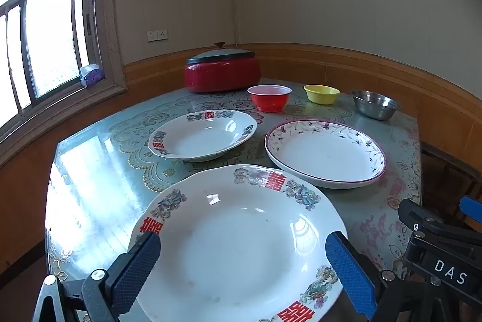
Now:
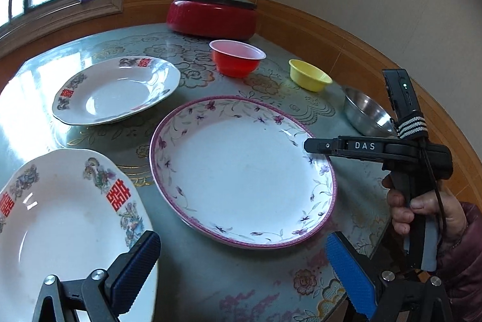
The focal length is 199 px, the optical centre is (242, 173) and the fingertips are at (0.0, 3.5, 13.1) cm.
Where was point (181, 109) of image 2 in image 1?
[269, 134]
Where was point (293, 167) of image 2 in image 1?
[351, 149]
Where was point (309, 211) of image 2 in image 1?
[374, 166]
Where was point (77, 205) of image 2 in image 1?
[235, 205]
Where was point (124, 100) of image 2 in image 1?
[213, 142]
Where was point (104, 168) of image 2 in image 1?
[254, 171]
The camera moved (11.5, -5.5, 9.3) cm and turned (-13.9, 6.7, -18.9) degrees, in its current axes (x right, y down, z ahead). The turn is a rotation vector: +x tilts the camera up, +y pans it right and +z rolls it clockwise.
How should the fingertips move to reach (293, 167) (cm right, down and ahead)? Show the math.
In image 1: (351, 149)
Lens distortion: too large to triangulate
Depth by eye ≈ 24.4 cm
Right of the camera ≈ 6.4 cm
Down from the camera ≈ -0.7 cm
From the fingertips = (right, down, depth) − fingertips = (6.4, -0.7, 24.4) − (0.0, 3.5, 13.1) = (6.4, -4.2, 11.3) cm
Between the fingers? no
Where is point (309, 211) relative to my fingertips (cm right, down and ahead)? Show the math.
In image 1: (374, 166)
Lens distortion: too large to triangulate
Depth by eye ≈ 20.1 cm
Right of the camera ≈ 7.2 cm
Down from the camera ≈ 4.0 cm
From the fingertips = (right, down, depth) − fingertips = (7.2, 4.0, 20.1) − (0.0, 3.5, 13.1) = (7.2, 0.5, 7.0) cm
Between the fingers? no
